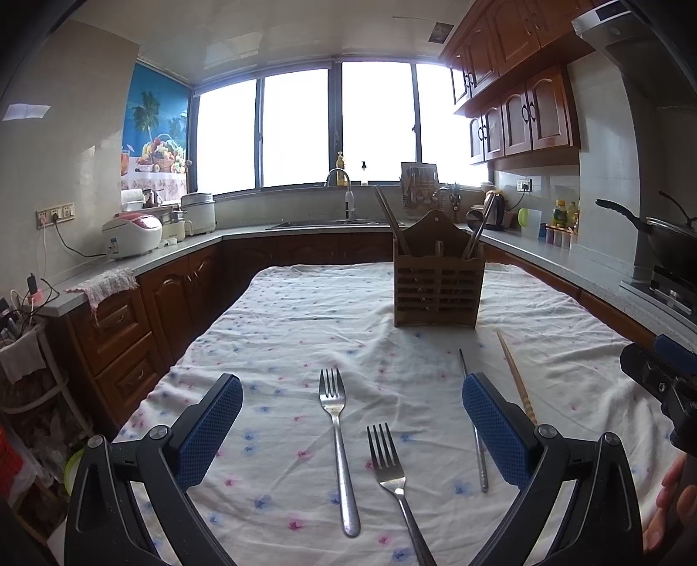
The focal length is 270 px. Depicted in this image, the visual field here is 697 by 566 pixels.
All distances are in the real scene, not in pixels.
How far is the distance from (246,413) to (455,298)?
341 mm

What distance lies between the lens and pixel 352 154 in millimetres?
1917

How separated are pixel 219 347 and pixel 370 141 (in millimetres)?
2040

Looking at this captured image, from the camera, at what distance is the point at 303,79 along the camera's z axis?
66.12 inches

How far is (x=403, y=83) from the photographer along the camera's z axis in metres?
1.675

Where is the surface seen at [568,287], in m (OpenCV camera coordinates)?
(0.611, -0.031, 0.578)

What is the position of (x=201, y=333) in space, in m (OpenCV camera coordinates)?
(-0.797, 0.188, 1.245)

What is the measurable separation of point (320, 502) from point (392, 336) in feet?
0.898

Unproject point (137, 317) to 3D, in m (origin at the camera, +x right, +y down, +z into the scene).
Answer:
(-0.814, 0.072, 0.774)

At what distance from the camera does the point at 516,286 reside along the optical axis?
1.964 feet

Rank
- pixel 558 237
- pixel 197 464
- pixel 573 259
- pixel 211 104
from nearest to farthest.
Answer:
pixel 197 464 < pixel 573 259 < pixel 558 237 < pixel 211 104

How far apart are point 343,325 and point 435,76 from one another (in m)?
2.384

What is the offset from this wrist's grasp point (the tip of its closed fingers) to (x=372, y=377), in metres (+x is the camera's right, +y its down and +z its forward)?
(0.023, 0.059, 0.177)

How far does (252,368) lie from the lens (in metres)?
0.322

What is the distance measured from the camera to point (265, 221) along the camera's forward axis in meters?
1.980

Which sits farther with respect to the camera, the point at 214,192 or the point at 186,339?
the point at 214,192

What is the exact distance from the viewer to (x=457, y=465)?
0.597 feet

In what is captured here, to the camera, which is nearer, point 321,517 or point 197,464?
point 197,464

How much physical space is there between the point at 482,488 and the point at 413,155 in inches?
87.44

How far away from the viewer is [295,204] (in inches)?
75.90

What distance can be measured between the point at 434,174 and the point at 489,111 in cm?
63.0

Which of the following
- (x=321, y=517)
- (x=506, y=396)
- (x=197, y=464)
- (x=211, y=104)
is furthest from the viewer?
(x=211, y=104)

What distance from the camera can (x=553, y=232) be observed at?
1003mm

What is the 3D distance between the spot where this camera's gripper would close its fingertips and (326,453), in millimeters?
126

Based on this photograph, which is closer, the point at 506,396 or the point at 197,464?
the point at 197,464

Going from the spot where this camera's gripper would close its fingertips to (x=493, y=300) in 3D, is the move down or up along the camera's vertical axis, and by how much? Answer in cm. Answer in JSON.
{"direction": "up", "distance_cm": 3.0}

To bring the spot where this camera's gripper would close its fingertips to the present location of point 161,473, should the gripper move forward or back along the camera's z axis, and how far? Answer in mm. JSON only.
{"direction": "back", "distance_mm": 87}
